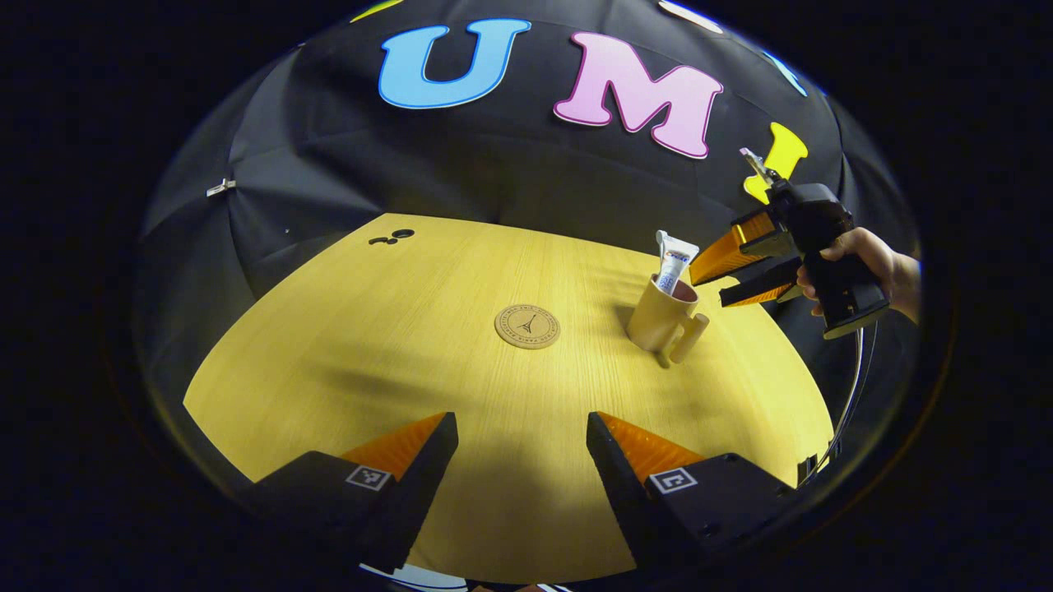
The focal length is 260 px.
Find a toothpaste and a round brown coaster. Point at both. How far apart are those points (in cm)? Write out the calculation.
Toothpaste: pixel (678, 252), depth ≈ 29.5 cm
Round brown coaster: pixel (528, 326), depth ≈ 36.2 cm
Gap across the image ≈ 22.3 cm
Depth gap = 36.2 - 29.5 = 6.7 cm
Distance = √(gap across the image² + depth gap²) = √(22.3² + 6.7²) = 23.3 cm
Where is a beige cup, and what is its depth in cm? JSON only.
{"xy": [663, 311], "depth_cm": 31.6}
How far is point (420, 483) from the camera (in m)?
0.073
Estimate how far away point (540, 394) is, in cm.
27.4
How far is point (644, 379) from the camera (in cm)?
30.8
